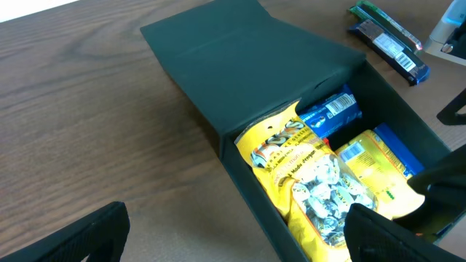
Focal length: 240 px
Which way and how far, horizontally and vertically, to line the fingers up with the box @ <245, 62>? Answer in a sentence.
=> Adjust 1.3 cm right and 1.9 cm up.
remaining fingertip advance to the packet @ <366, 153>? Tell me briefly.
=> 15.5 cm more.
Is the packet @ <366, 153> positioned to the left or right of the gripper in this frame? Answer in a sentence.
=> I'd say right.
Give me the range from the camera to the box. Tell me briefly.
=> Approximately 30.2 cm.
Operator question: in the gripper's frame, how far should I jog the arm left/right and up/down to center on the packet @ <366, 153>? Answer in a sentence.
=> You'd move 14.8 cm right and 6.6 cm down.
